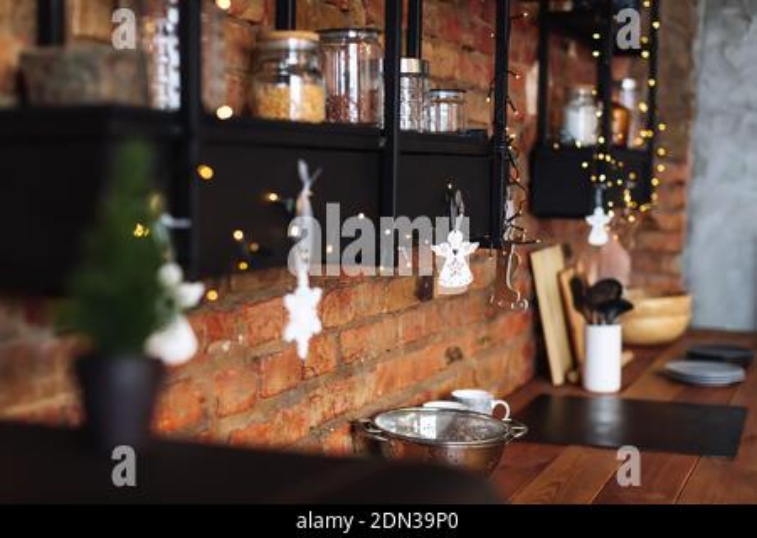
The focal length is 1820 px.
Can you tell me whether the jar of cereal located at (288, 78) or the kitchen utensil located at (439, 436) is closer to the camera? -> Should be the jar of cereal.
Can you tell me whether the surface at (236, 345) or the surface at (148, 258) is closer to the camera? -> Should be the surface at (148, 258).
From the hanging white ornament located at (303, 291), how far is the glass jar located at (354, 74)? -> Close to 0.40 m.
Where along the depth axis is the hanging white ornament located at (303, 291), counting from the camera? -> Roughly 2.47 m from the viewpoint.
